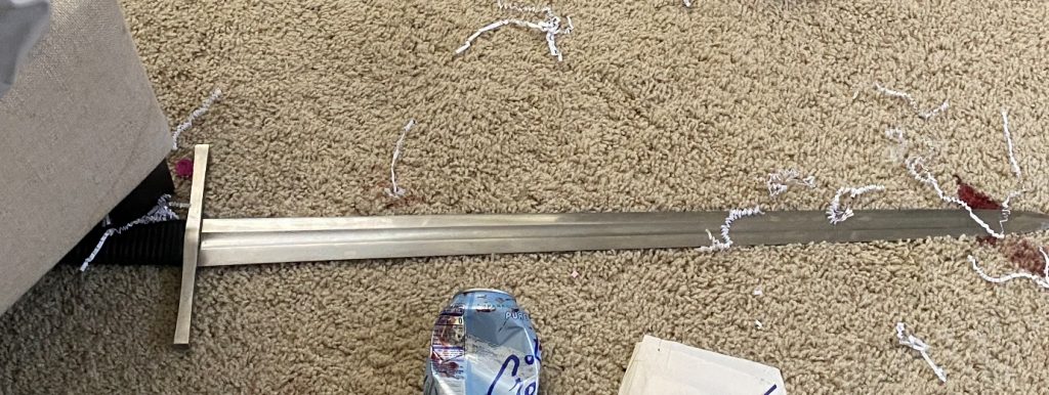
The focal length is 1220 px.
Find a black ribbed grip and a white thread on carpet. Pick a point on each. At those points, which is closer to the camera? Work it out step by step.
Black ribbed grip: pixel (134, 246), depth ~ 101.7 cm
White thread on carpet: pixel (931, 181), depth ~ 112.1 cm
Depths: 101.7 < 112.1
Closer to the camera: black ribbed grip
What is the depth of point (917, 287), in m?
1.079
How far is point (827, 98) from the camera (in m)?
1.145
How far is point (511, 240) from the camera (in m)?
1.062
